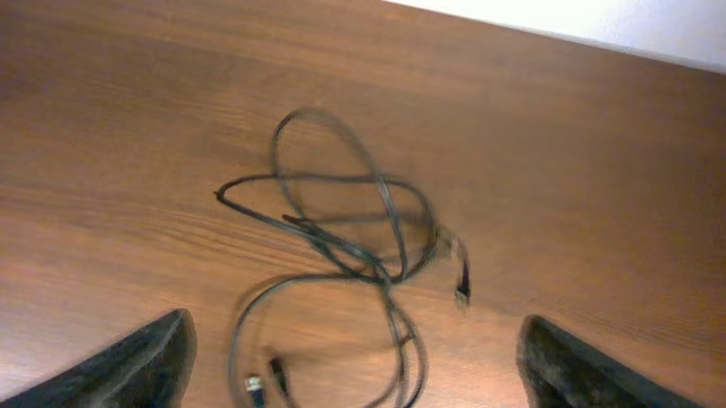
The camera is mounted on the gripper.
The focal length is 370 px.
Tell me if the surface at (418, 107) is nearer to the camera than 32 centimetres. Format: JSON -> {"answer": false}
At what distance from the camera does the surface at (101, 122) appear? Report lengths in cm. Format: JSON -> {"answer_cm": 48.4}
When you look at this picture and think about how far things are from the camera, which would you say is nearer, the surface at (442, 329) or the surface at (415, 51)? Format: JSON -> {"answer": "surface at (442, 329)"}
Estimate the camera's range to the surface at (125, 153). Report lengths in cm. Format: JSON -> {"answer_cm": 47.5}
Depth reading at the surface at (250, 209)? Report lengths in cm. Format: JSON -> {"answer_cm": 46.4}
